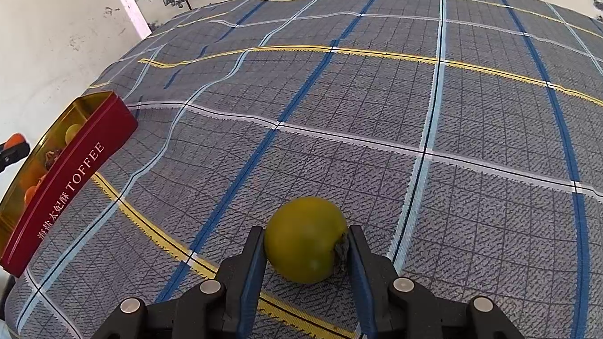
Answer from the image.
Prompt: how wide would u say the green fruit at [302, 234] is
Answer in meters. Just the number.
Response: 0.029

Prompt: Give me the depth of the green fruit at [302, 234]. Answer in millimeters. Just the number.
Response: 101

